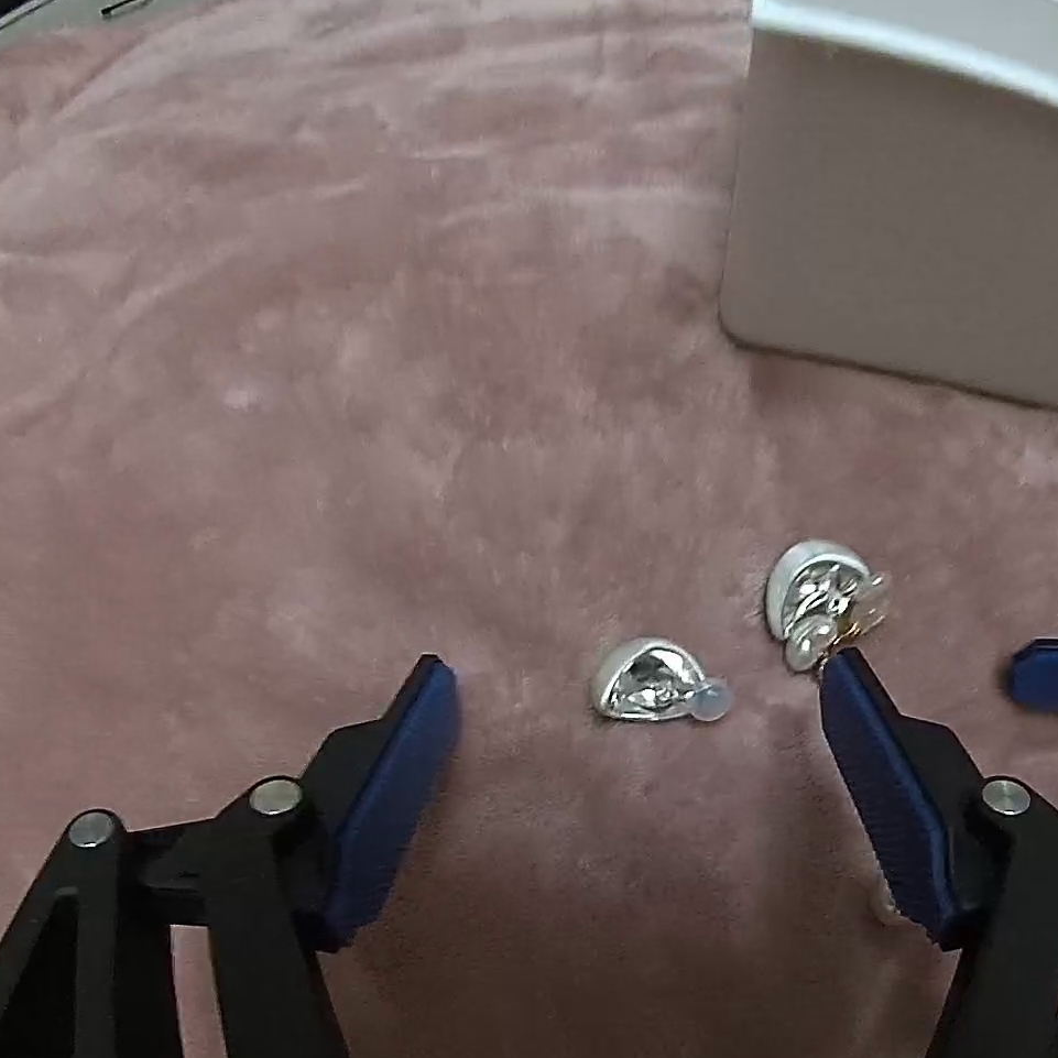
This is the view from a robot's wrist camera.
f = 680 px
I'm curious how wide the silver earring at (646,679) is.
17 millimetres
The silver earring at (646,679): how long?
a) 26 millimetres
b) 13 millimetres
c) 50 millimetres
a
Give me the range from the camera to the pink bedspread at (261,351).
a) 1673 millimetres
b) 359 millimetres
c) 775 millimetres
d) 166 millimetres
d
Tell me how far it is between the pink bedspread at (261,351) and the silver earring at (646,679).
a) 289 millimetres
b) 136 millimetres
b
